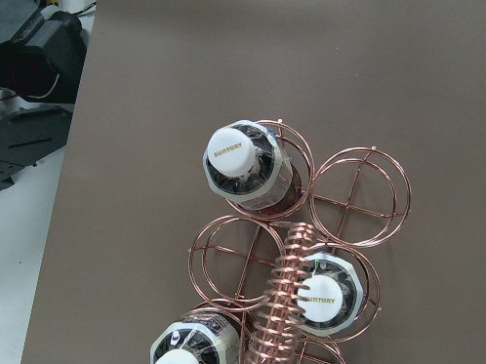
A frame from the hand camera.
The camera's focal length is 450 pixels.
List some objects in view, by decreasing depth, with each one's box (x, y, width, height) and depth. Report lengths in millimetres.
bottle with white cap: [203, 120, 99, 96], 318 mm
bottle with white cap: [298, 252, 66, 85], 308 mm

